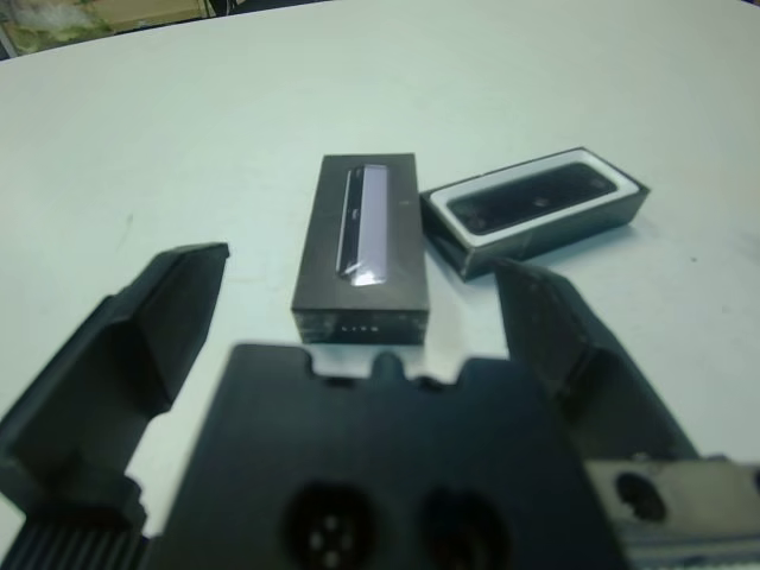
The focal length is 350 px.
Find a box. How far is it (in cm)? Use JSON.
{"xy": [362, 282], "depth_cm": 13.7}
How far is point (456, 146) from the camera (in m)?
0.244
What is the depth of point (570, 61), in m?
0.333
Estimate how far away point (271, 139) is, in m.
0.275
